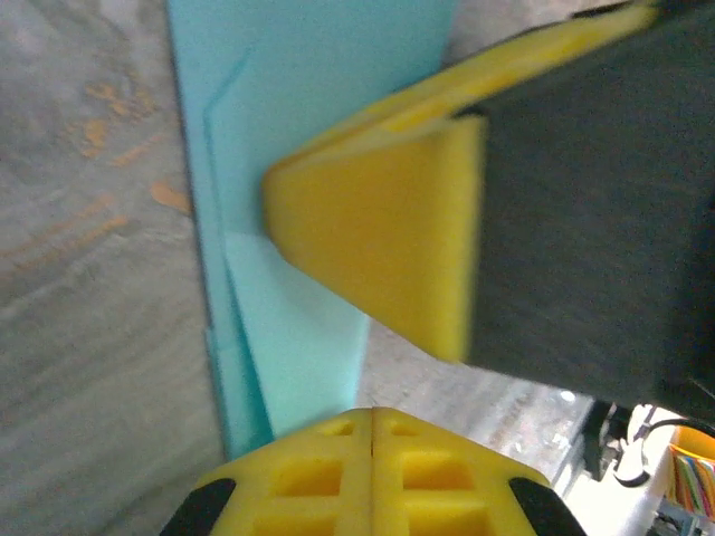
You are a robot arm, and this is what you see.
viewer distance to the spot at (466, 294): 5.9 cm
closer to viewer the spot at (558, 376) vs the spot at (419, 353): The spot at (558, 376)
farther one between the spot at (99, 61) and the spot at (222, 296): The spot at (222, 296)
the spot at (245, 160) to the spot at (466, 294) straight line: 4.6 cm
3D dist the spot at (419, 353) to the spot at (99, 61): 10.4 cm
